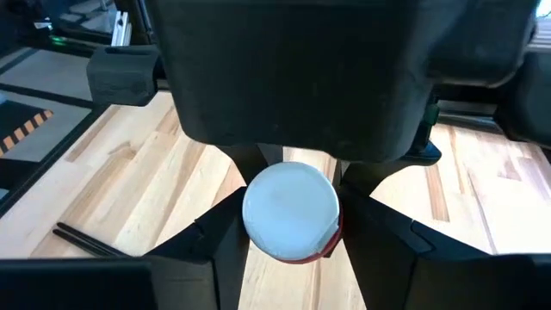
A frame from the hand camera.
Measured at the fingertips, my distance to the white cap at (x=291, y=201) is 1 inch.
